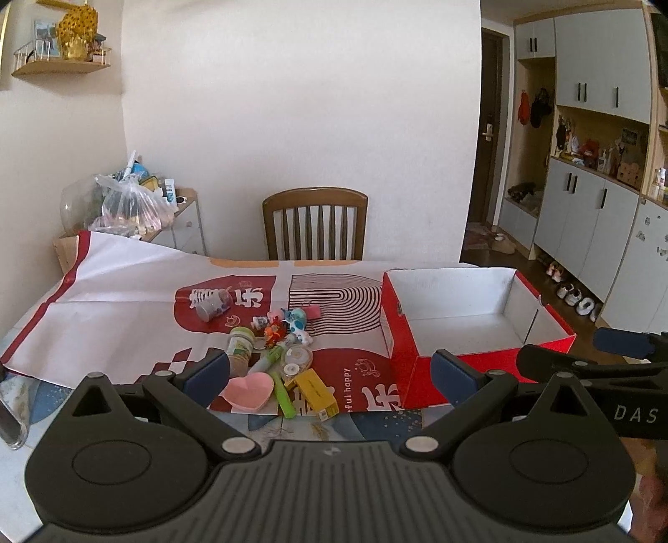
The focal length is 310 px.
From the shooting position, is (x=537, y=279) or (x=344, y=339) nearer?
(x=344, y=339)

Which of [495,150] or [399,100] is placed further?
[495,150]

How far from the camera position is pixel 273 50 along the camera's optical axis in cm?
99.2

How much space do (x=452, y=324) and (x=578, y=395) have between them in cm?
52.4

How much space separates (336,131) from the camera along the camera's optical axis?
1184 mm

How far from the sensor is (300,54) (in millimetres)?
1010

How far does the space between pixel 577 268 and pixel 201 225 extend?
2.471 m

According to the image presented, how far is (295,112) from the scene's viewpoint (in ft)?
3.725

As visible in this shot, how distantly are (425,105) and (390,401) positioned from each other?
3.930ft

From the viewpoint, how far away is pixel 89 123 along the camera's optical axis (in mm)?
812

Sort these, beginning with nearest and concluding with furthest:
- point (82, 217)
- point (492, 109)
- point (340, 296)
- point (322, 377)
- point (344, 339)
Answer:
1. point (322, 377)
2. point (344, 339)
3. point (340, 296)
4. point (82, 217)
5. point (492, 109)

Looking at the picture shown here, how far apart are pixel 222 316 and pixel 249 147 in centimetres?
88.8

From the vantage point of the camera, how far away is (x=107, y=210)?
0.807 m

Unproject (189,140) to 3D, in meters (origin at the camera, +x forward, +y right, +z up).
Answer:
(1.154, -0.609, 0.591)

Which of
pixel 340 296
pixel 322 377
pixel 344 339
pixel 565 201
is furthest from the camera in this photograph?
pixel 565 201

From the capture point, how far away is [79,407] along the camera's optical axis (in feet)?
0.202

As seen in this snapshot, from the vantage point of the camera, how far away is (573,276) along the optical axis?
6.208ft

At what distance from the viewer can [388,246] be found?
1.461m

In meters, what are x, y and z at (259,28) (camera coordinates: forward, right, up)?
(0.935, -0.287, 1.004)

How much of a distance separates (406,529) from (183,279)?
746mm

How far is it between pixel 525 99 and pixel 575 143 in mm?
725

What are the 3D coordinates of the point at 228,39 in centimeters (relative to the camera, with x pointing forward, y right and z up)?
(94.6, -41.8, 97.3)

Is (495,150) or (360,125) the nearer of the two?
(360,125)
